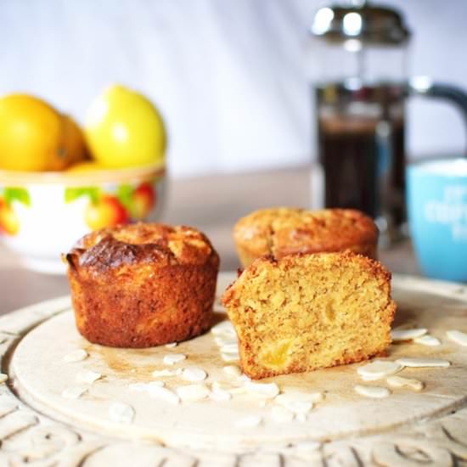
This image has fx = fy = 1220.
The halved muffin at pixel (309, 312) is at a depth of 0.579 m.
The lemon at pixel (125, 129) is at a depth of 0.801 m.
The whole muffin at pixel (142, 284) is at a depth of 0.611 m.
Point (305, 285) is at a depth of 0.576 m.
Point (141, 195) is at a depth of 0.792 m.
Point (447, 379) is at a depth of 0.564 m.
